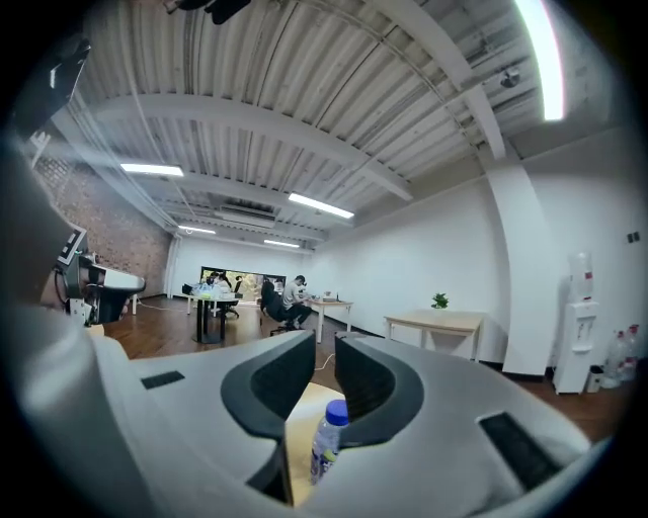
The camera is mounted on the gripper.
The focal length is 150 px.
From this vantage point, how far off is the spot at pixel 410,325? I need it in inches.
48.8

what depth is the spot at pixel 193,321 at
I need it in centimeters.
230.8

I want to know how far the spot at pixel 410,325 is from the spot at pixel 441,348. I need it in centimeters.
107.5

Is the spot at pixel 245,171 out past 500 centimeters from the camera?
no

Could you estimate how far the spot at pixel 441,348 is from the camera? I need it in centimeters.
161.3

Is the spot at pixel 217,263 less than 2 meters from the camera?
no

